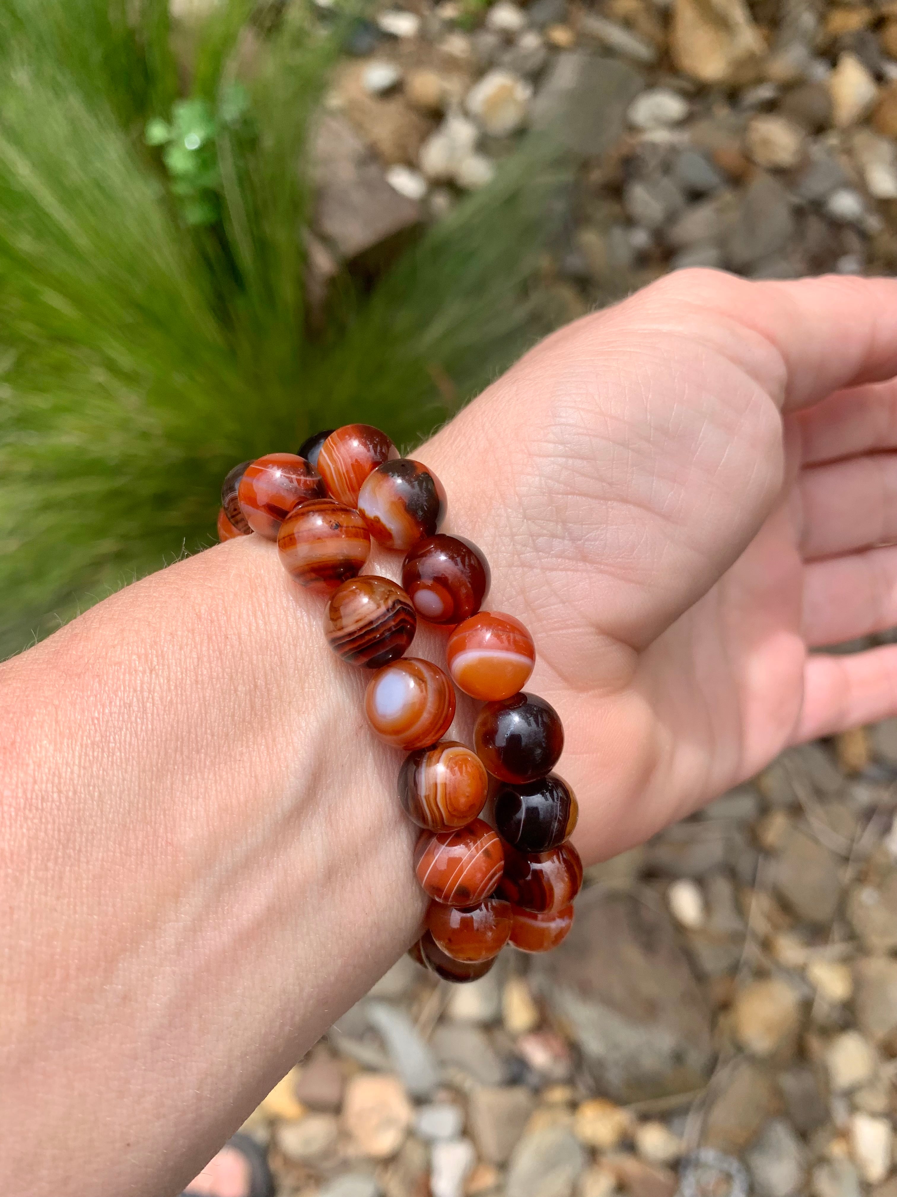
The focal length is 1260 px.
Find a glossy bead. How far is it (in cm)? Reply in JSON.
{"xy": [323, 545], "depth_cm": 16.6}
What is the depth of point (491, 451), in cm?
19.3
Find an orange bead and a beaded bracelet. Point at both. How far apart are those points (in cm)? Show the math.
Orange bead: pixel (410, 703), depth ≈ 16.3 cm
Beaded bracelet: pixel (424, 697), depth ≈ 16.3 cm
Gap across the image ≈ 0.2 cm
Depth gap = 16.3 − 16.3 = 0.0 cm
Total distance = √(gap across the image² + depth gap²) = √(0.2² + 0.0²) = 0.2 cm
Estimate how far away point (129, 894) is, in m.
0.16
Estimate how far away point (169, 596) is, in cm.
17.9
